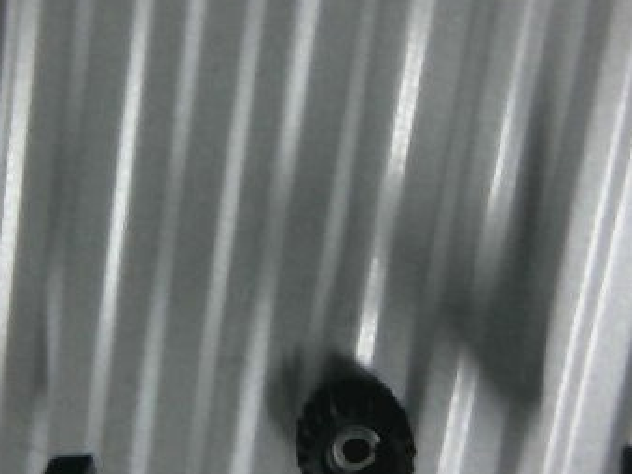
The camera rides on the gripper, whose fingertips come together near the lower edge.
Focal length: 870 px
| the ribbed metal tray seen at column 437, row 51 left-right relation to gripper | Right. |
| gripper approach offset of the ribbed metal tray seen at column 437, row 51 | 0.006 meters. |
